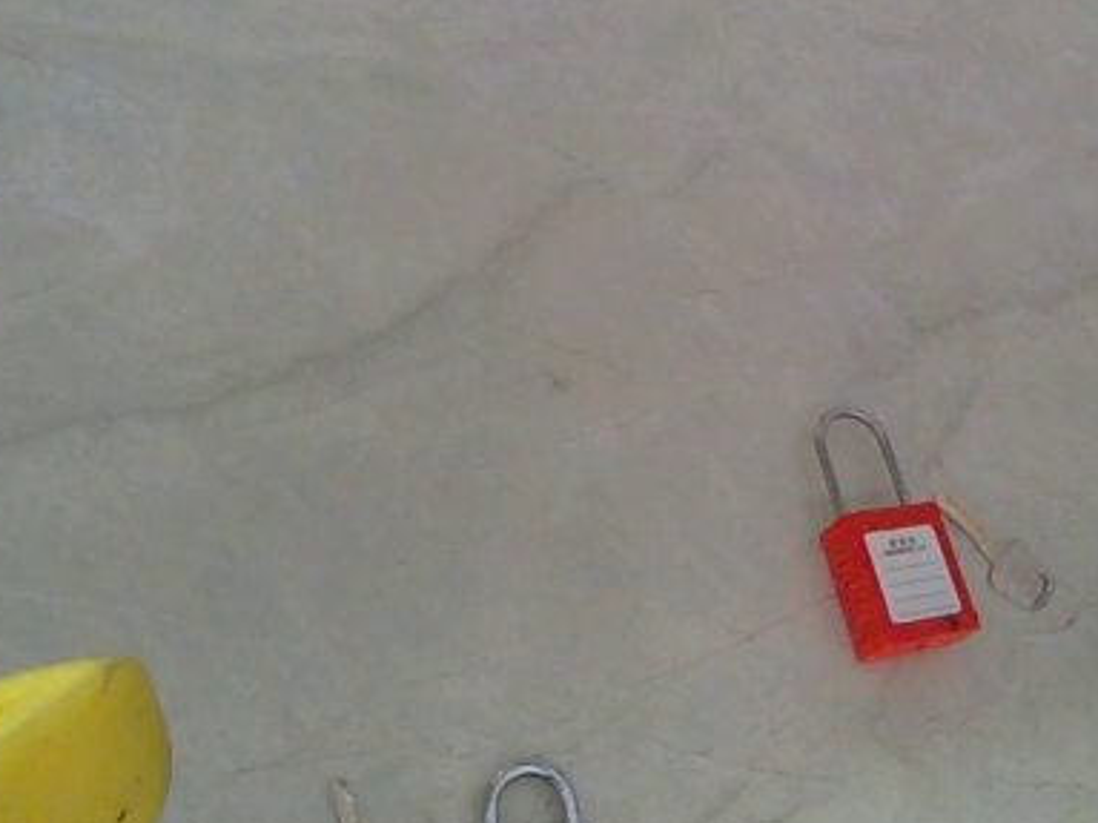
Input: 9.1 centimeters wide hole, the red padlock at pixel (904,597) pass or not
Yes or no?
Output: yes
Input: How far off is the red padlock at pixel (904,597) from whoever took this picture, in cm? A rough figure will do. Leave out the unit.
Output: 36
